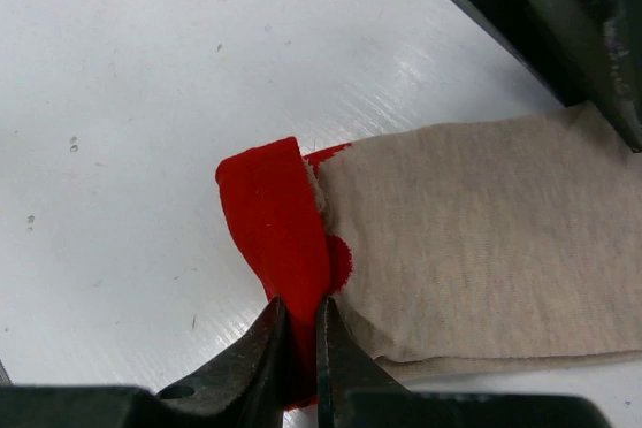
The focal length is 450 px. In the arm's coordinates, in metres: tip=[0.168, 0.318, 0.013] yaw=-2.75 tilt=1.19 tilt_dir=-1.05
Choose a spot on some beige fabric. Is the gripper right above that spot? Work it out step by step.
Beige fabric: pixel (519, 238)
Spot straight below the gripper: (303, 310)
Error right in the image ≈ 0.069 m
Error up in the image ≈ 0.020 m
Image right, in the arm's axes = (cos(yaw), sin(yaw)) = (cos(-2.75), sin(-2.75)) = (-0.924, -0.382)
Image up, in the arm's axes = (-sin(yaw), cos(yaw)) = (0.382, -0.924)
Move = error right * image right + error up * image up = 0.069 * (-0.924, -0.382) + 0.020 * (0.382, -0.924) = (-0.056, -0.045) m
Goal = tip + move = (0.168, 0.318) + (-0.056, -0.045) = (0.112, 0.273) m
Distance to move = sqrt((-0.056)^2 + (-0.045)^2) = 0.072 m
Lined up (within 0.02 m)? 0.072 >= 0.02, so no
